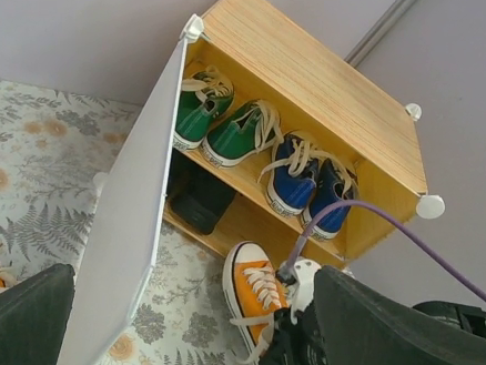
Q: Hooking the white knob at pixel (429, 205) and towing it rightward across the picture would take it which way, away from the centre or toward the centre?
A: away from the centre
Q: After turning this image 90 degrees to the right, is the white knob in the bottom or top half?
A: bottom
